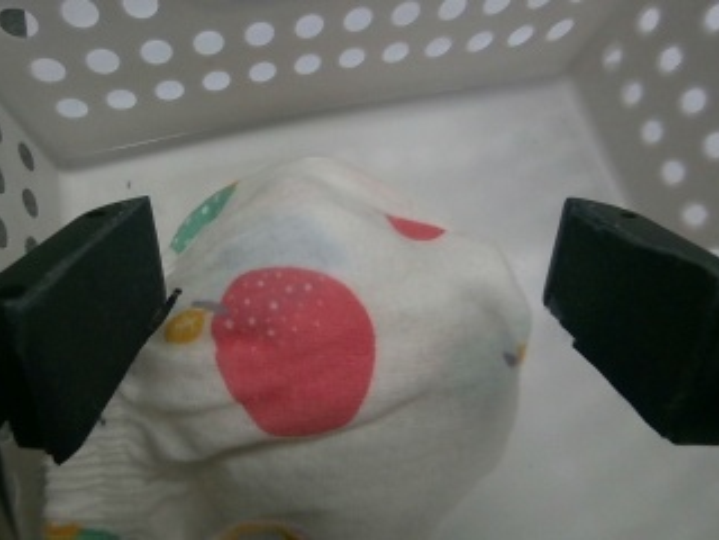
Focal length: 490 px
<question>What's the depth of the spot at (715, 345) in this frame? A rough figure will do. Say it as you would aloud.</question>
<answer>seven centimetres</answer>
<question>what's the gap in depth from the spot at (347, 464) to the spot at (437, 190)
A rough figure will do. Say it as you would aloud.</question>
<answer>nine centimetres</answer>
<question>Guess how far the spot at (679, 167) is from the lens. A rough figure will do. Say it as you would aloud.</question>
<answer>sixteen centimetres</answer>
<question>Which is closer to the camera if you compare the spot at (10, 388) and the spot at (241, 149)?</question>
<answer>the spot at (10, 388)</answer>
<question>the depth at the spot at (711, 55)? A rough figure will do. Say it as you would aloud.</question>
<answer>fourteen centimetres</answer>
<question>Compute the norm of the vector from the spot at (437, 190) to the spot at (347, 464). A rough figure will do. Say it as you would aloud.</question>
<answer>eleven centimetres</answer>
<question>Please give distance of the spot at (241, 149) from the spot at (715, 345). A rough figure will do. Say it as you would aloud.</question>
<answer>fourteen centimetres</answer>
